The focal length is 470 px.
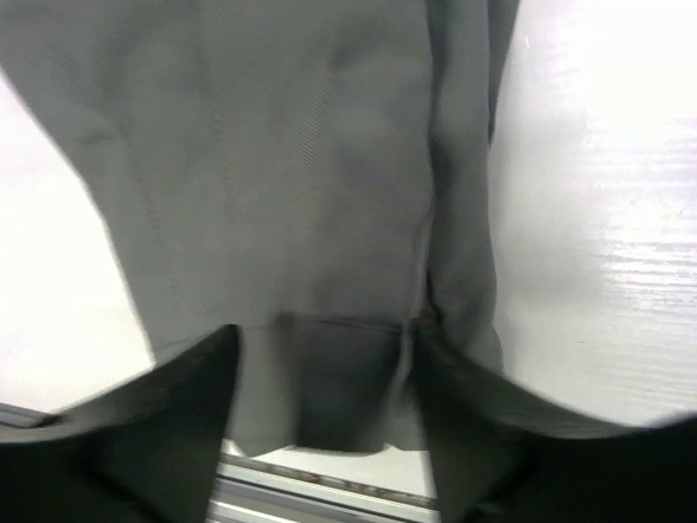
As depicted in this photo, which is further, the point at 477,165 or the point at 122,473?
the point at 477,165

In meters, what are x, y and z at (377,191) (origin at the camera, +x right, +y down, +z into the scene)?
(0.010, -0.024, 0.164)

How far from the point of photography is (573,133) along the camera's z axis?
17.3 cm

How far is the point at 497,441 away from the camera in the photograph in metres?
0.07

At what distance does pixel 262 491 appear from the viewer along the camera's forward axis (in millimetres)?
276

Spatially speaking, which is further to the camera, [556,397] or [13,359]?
[13,359]

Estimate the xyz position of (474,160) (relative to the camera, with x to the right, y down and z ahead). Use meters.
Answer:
(0.043, -0.034, 0.160)

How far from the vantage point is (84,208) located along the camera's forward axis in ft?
0.88

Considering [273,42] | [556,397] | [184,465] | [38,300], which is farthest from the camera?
[38,300]

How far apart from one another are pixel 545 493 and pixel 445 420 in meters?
0.04

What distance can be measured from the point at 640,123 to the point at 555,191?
1.38 inches

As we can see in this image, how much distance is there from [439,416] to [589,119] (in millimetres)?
127

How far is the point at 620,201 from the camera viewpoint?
173 mm

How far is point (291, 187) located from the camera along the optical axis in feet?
0.57

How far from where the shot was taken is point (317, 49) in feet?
0.50

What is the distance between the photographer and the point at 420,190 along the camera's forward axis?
0.16 m

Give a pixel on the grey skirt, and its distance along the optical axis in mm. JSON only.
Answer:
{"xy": [280, 164], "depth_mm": 174}

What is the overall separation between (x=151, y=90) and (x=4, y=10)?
89 mm
